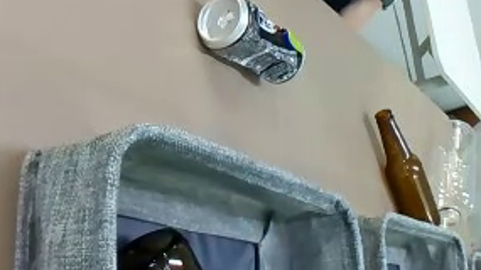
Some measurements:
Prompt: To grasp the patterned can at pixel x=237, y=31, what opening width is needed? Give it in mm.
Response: 51

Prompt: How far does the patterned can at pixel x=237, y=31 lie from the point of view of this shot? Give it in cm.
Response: 50

